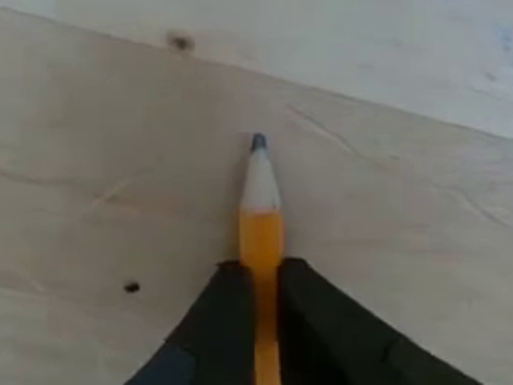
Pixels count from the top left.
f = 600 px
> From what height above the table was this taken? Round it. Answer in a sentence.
It's 10 cm up.
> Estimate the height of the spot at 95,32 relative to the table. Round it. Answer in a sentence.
Its height is 0 cm.
